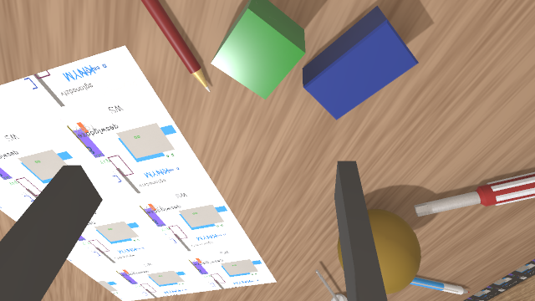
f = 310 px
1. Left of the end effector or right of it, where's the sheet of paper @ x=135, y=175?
left
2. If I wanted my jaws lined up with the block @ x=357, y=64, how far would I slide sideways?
2.3in to the right
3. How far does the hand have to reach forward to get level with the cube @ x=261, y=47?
3.2in
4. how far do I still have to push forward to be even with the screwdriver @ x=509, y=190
3.9in
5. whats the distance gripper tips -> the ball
7.2in
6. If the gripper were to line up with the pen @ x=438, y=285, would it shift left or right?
right
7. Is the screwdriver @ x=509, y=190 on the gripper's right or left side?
right
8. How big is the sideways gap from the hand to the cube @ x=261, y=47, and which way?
0.3in to the right
